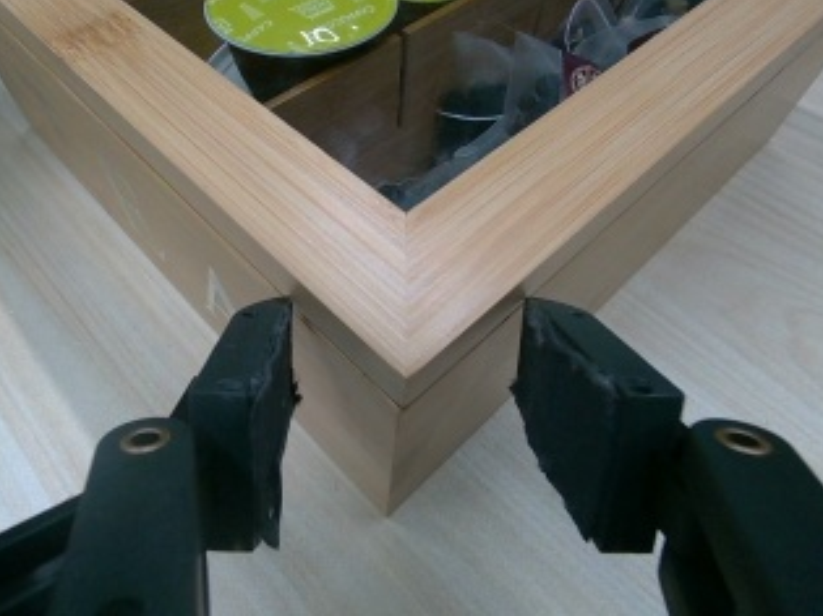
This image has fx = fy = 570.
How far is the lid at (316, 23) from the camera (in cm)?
15.3
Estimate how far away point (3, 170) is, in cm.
23.8
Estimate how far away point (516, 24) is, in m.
0.190
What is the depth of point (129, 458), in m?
0.062
